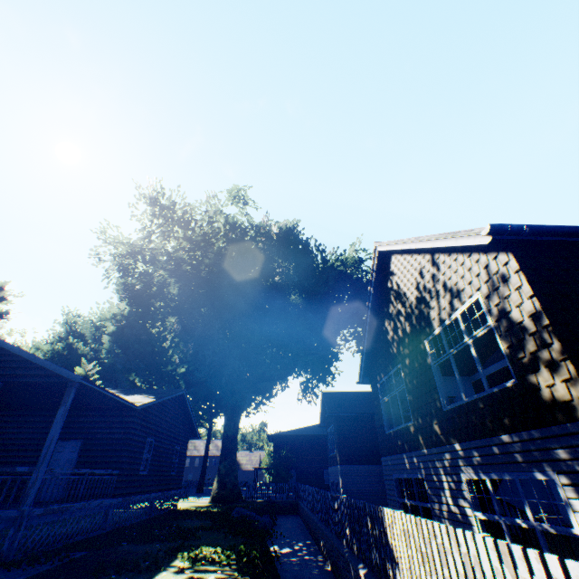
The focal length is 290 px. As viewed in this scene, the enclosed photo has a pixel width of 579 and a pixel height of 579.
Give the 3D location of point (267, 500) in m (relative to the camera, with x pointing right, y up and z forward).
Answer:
(-1.99, -18.97, 26.00)

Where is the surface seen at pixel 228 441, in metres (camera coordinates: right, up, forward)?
(-5.75, -14.37, 27.28)

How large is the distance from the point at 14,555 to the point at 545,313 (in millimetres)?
13585

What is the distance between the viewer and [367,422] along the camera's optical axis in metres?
22.5

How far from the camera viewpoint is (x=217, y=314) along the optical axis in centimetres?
2731

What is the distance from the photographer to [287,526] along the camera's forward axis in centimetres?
1922

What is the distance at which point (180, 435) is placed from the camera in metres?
20.2

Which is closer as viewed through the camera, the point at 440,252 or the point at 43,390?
the point at 440,252

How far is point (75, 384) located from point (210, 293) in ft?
64.3

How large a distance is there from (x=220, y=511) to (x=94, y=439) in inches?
341

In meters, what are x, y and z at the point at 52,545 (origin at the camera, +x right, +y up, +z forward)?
(-7.25, -7.83, 8.87)

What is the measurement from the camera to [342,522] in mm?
9133

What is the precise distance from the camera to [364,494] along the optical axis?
20016 mm

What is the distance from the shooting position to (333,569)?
9922 mm

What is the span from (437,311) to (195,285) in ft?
80.3

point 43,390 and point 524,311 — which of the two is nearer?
point 524,311

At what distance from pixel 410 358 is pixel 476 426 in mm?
3463

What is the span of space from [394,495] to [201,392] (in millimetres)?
22376

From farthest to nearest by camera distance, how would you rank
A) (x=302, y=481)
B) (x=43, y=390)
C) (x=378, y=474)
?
(x=302, y=481) → (x=378, y=474) → (x=43, y=390)

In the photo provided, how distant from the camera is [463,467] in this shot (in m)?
7.07

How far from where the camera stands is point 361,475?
20.6m

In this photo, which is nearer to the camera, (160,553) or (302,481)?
(160,553)

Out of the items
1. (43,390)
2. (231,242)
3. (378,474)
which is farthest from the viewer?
(231,242)
